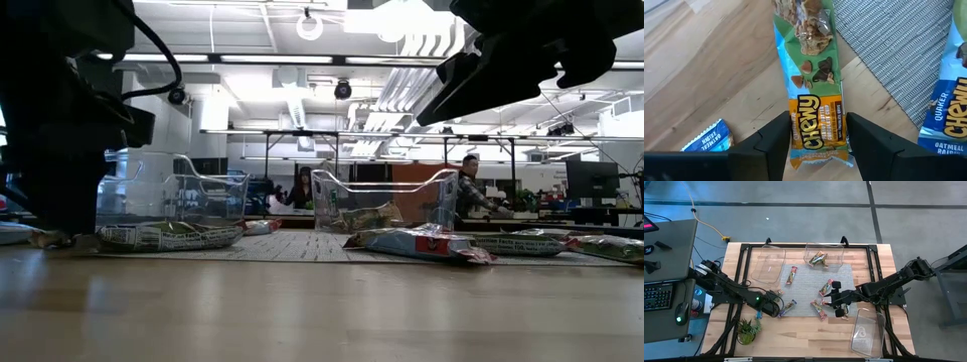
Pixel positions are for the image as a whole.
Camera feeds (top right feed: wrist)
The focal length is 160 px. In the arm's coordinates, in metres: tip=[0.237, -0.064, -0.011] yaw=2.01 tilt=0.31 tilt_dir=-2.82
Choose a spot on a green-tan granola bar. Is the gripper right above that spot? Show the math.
Green-tan granola bar: at (813, 75)
Spot straight below the gripper: (821, 120)
Gap right in the image: about -0.007 m
Gap up in the image: about 0.028 m
Image right, in the arm's axes = (cos(yaw), sin(yaw)) = (cos(2.01), sin(2.01)) = (-0.425, 0.905)
Image up, in the arm's axes = (-sin(yaw), cos(yaw)) = (-0.905, -0.425)
Move = gap right * image right + gap up * image up = -0.007 * (-0.425, 0.905) + 0.028 * (-0.905, -0.425) = (-0.022, -0.018) m
New position = tip + move = (0.237, -0.064) + (-0.022, -0.018) = (0.215, -0.082) m
Distance to move = sqrt((-0.022)^2 + (-0.018)^2) = 0.028 m
Lined up (within 0.02 m)? 0.028 >= 0.02, so no
